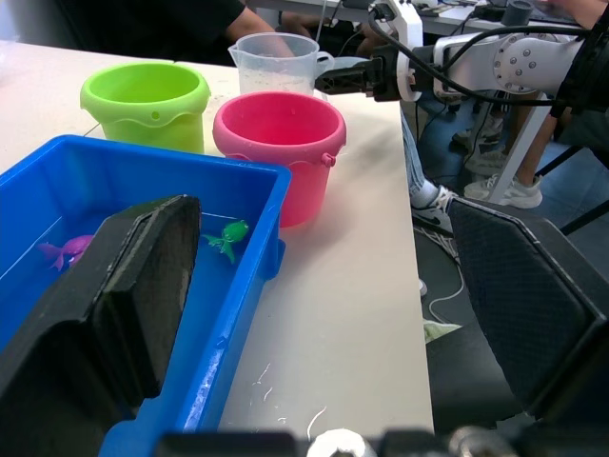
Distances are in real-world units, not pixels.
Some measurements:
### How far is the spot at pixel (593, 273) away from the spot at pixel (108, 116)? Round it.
14 inches

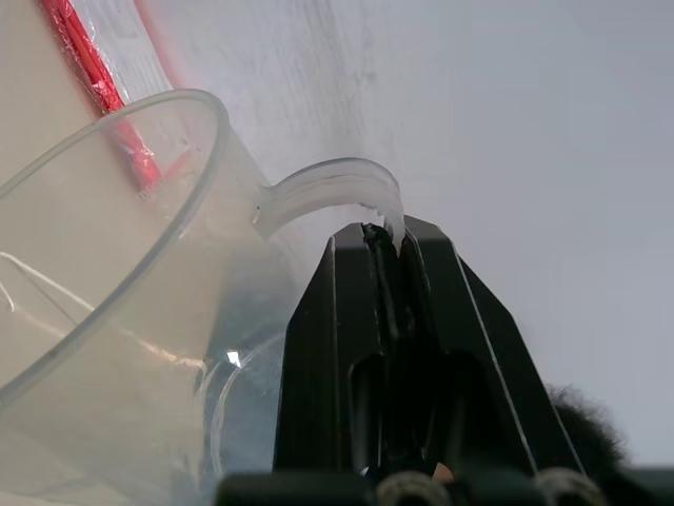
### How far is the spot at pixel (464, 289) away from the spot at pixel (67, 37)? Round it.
12 inches

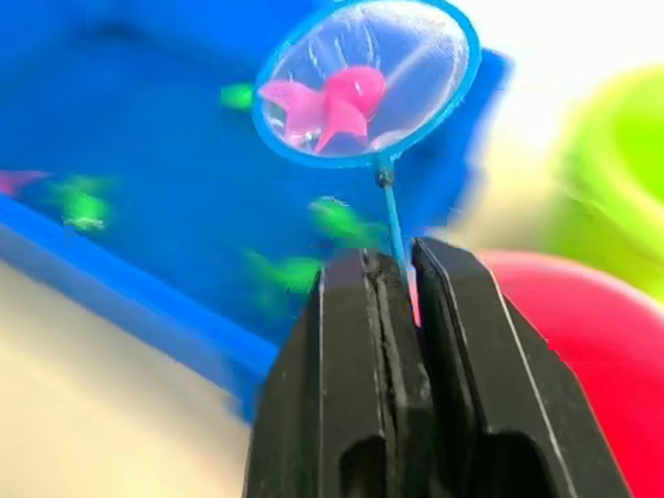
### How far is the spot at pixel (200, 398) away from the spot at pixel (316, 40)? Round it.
6 inches

